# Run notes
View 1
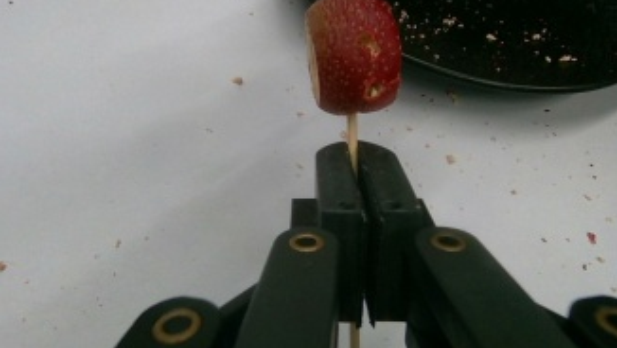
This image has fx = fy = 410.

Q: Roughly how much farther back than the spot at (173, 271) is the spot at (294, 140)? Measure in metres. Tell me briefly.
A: Close to 0.032 m.
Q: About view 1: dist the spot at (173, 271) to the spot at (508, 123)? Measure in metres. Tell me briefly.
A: Close to 0.151 m.
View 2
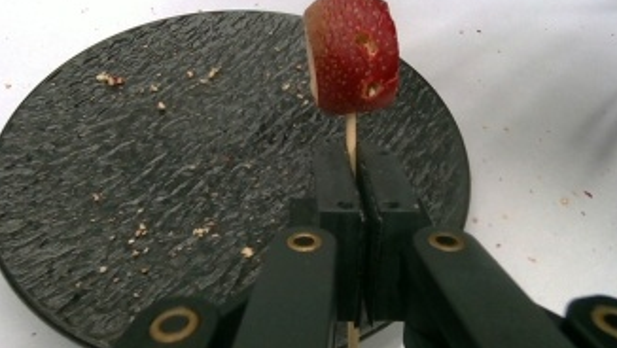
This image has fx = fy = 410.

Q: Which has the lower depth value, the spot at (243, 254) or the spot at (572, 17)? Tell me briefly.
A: The spot at (243, 254), I think.
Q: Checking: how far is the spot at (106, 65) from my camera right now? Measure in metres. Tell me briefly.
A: Looks like 0.217 m.
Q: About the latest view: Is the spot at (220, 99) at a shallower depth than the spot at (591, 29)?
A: yes
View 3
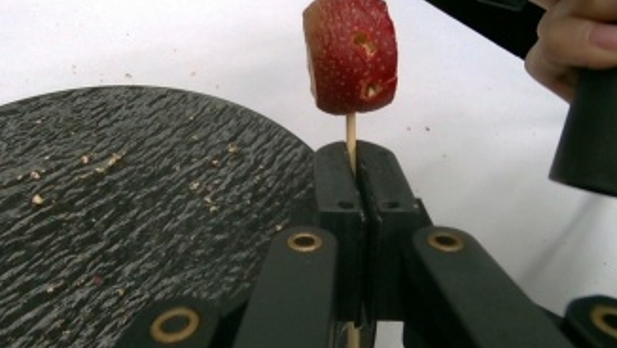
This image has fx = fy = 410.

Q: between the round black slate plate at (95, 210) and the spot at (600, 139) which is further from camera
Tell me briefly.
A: Farther: the round black slate plate at (95, 210)
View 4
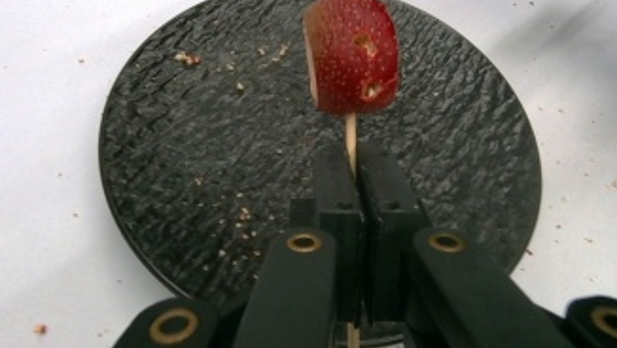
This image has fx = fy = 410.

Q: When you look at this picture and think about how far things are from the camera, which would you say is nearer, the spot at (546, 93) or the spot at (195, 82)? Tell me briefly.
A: I'd say the spot at (195, 82).
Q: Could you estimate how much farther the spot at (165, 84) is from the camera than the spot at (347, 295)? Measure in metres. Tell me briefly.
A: Looks like 0.130 m.
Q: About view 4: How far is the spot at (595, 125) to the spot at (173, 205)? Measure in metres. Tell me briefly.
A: About 0.246 m, straight-line.
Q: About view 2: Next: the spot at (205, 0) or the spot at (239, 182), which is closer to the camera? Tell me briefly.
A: It's the spot at (239, 182).
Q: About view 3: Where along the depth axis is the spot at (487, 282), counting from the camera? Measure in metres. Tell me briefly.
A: I'd estimate 0.062 m.
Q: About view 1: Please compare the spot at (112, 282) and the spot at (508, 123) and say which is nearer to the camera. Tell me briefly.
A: The spot at (112, 282) sits closer.
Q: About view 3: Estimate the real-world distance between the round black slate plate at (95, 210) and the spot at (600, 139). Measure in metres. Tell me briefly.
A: I'd say 0.195 m.
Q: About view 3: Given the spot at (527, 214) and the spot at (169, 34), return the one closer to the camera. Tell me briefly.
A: I'd say the spot at (527, 214).
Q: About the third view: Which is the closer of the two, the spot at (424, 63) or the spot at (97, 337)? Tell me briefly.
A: The closer one is the spot at (97, 337).
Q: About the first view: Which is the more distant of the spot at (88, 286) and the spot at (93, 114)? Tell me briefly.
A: I'd go with the spot at (93, 114).
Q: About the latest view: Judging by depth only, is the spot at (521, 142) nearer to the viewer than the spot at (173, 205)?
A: no
